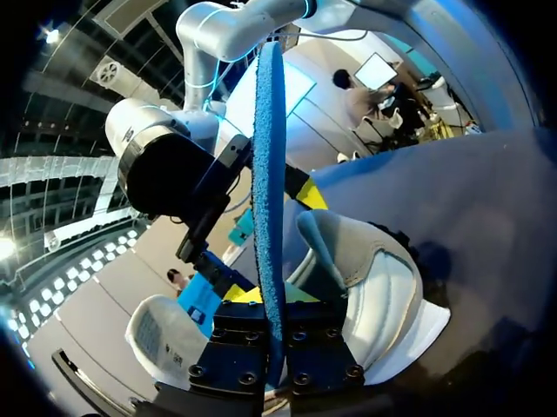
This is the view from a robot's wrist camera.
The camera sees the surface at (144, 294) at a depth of 1.69 m.
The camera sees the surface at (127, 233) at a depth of 4.60 m.
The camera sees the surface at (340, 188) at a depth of 0.44 m.
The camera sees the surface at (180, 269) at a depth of 2.25 m.
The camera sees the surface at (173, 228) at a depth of 2.51 m.
